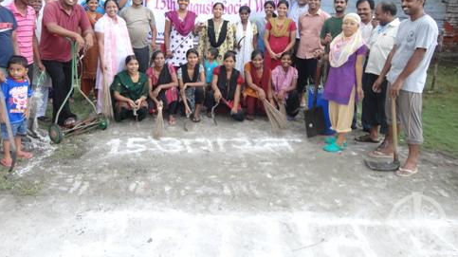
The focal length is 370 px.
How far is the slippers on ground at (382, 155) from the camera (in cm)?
401.2
